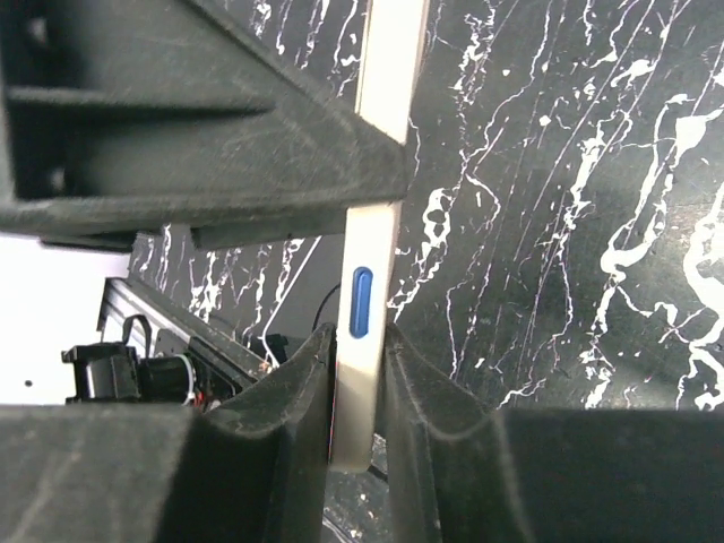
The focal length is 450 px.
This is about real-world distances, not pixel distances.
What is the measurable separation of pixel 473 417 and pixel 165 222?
71 mm

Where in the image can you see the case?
(368, 260)

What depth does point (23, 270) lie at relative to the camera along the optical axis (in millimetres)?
649

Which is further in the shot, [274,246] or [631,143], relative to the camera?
[274,246]

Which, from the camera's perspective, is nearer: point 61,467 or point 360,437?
point 61,467

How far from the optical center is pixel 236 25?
9.6 centimetres

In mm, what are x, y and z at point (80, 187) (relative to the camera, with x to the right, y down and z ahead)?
(-60, -19, 94)

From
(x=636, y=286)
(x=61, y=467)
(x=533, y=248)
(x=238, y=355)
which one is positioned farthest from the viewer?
(x=238, y=355)

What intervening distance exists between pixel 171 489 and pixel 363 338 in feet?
0.269

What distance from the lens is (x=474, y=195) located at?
316 mm

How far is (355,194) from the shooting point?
0.101m

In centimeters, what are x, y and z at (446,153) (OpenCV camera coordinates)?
(6.3, -9.2, 33.4)

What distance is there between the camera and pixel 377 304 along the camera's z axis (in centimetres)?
10.9

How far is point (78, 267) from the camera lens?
70.3 centimetres

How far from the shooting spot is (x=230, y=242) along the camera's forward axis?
18.3cm

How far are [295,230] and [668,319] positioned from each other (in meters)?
0.203

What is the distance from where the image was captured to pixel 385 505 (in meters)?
0.353

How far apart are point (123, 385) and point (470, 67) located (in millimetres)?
437
